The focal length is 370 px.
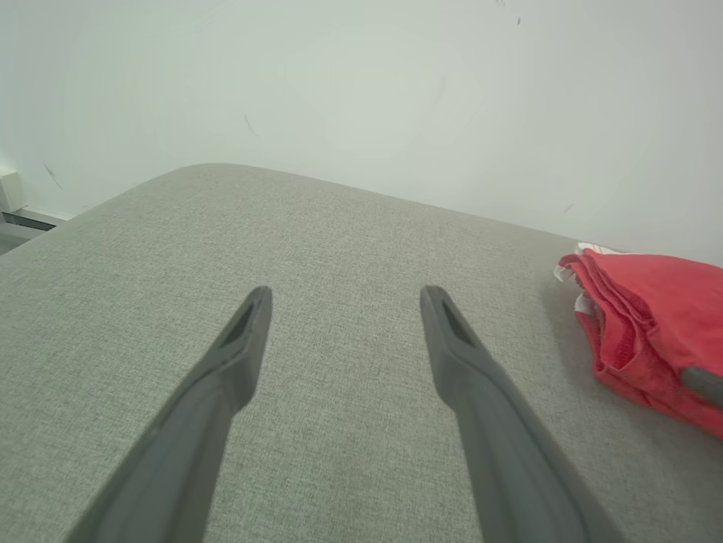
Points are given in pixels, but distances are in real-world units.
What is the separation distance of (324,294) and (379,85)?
451mm

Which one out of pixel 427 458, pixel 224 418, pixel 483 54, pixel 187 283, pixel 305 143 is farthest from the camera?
pixel 305 143

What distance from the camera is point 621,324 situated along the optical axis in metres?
0.232

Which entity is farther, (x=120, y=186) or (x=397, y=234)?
(x=120, y=186)

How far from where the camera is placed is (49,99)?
2.157 ft

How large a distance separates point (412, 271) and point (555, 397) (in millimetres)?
144

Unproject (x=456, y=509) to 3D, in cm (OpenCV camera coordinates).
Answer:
(4.8, 12.1, 17.9)

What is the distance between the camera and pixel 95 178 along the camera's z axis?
0.727 m

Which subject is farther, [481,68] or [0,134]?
[0,134]

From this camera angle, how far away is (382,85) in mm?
596

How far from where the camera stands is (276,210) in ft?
1.279

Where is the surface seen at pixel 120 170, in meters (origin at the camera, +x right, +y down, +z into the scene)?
(-0.493, -0.207, 0.712)

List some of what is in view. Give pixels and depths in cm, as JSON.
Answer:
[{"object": "garment", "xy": [672, 302], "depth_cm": 27.1}]

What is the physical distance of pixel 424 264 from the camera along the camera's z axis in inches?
13.33

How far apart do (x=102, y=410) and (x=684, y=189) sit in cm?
83.1

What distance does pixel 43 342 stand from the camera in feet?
0.690

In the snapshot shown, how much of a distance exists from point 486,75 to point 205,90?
1.530 ft

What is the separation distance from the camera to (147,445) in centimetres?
5.8
